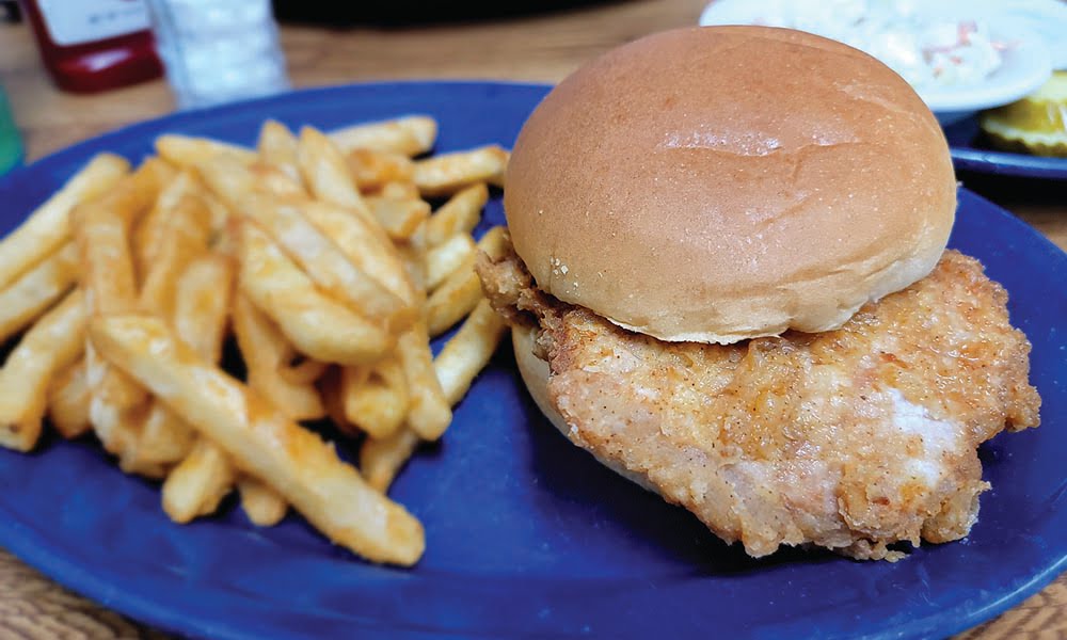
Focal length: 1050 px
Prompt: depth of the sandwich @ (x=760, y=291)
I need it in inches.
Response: The sandwich @ (x=760, y=291) sits about 8.7in away.

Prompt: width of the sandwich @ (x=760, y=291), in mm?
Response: Around 131mm across.

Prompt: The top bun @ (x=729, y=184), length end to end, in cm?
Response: About 9.9cm, I think.

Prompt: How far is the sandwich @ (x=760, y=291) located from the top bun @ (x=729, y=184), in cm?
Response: Straight line: 2.4cm.

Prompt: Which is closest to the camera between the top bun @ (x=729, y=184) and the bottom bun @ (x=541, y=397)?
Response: The top bun sits closer.

